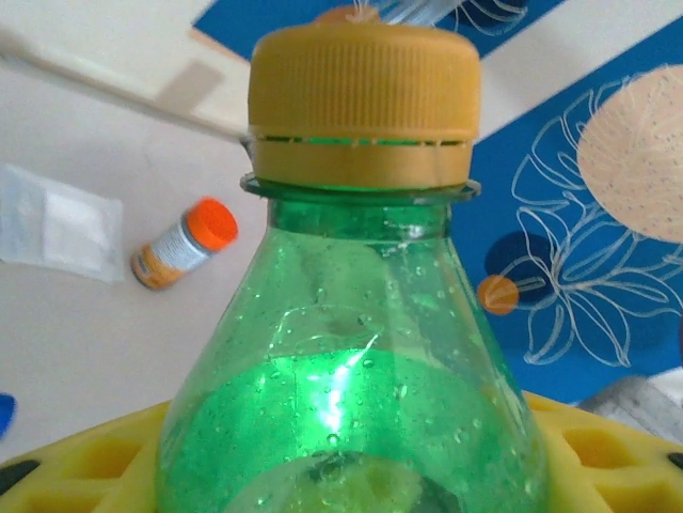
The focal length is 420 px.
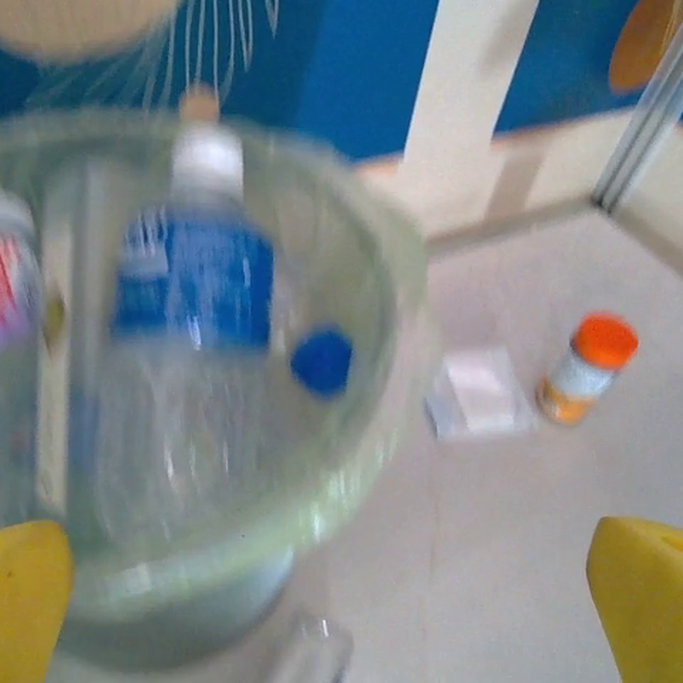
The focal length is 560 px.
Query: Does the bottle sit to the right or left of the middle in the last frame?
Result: right
